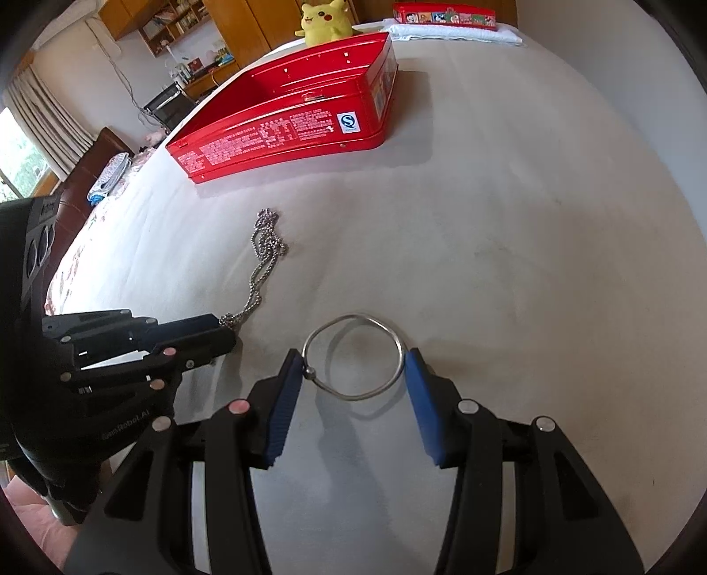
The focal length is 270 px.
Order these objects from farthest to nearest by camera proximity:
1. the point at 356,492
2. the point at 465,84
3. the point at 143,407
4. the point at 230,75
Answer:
the point at 230,75
the point at 465,84
the point at 356,492
the point at 143,407

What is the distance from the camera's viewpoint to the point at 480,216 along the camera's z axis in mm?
153

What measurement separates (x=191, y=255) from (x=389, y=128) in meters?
0.217

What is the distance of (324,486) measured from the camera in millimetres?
107

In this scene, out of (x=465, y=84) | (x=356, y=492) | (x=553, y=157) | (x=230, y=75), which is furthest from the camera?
(x=230, y=75)

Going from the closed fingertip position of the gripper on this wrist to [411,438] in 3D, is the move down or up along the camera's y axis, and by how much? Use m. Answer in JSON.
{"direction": "down", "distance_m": 0.031}

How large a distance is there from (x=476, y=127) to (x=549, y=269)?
15.1 cm

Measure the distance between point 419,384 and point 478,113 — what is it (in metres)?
0.256

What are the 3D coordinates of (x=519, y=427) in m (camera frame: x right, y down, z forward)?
(0.054, 0.045, 0.068)

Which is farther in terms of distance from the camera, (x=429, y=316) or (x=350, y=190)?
(x=350, y=190)

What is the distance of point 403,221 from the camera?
0.166 m

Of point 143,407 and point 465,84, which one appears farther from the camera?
point 465,84

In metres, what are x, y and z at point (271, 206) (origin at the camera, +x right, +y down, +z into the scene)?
(-0.069, -0.069, 0.210)

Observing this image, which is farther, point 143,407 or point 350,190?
point 350,190

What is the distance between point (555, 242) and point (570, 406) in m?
0.096

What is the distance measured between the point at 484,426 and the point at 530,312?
0.081 metres

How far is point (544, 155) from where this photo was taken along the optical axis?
0.164m

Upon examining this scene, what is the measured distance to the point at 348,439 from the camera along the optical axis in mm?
116

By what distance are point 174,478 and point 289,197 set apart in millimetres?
205

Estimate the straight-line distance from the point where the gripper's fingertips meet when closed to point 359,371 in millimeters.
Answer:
4

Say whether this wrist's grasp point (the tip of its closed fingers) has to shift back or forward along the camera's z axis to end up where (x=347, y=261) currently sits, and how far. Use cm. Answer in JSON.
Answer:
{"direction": "forward", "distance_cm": 3.4}

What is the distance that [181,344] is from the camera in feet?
0.409

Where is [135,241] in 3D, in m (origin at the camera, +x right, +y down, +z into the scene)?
(-0.296, -0.066, 0.275)

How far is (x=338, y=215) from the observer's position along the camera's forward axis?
183 millimetres

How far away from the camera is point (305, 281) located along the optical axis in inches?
6.51

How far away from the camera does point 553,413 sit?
0.094 m

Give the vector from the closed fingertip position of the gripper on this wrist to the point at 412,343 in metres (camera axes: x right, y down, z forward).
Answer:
(0.028, -0.010, 0.001)
